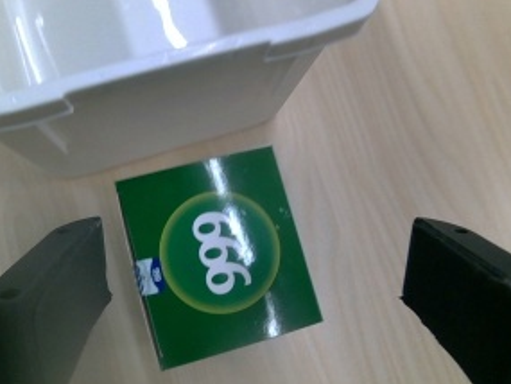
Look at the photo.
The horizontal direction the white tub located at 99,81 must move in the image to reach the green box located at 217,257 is right.
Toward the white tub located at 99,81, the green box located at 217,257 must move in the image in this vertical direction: up.
